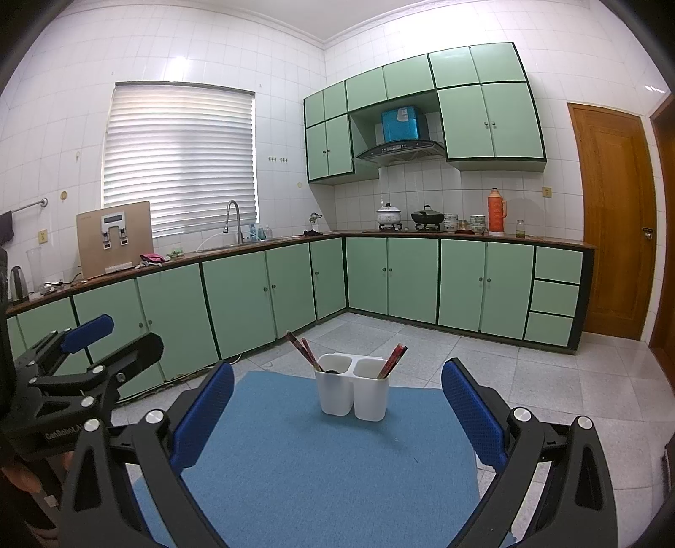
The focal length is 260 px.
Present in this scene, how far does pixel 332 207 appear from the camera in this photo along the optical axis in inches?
120.66

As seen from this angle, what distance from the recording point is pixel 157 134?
56.28 inches

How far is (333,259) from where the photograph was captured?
2384 millimetres

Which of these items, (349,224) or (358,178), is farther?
(349,224)

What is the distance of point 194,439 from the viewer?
0.08m

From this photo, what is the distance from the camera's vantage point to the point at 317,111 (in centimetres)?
236.3

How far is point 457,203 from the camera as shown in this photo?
84.55 inches

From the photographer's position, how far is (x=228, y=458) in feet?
1.26

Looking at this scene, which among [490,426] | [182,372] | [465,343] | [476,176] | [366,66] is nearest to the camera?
[490,426]

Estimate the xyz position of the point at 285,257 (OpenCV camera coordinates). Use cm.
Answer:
(-39.4, -22.6, 194.5)

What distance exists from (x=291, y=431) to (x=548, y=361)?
5.773 feet

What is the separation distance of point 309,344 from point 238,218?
1.18m

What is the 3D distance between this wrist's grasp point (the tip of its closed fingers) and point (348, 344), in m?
1.86

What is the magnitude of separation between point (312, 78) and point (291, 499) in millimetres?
3716

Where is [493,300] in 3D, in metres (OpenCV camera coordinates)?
(1.130, 0.097, 1.638)

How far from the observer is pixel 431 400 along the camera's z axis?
534mm

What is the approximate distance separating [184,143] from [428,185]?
2267 mm

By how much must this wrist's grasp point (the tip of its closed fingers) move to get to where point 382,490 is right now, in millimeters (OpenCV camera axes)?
(71, 292, 191)

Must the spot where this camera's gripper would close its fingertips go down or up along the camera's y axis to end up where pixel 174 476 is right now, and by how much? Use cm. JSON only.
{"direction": "down", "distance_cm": 1.7}

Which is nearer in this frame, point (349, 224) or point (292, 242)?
point (292, 242)

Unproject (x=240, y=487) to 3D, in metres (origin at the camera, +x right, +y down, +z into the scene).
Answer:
(-0.166, 0.344, 0.322)

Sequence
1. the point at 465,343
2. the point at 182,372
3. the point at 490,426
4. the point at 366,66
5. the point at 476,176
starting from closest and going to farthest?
the point at 490,426 < the point at 182,372 < the point at 465,343 < the point at 476,176 < the point at 366,66

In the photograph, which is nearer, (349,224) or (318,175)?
(318,175)

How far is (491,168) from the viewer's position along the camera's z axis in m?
1.75

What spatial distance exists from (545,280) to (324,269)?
1.80 m

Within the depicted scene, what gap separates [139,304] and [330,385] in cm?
131.8

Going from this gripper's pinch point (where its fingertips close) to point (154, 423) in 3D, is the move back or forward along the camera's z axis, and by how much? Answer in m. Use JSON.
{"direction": "back", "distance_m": 0.065}
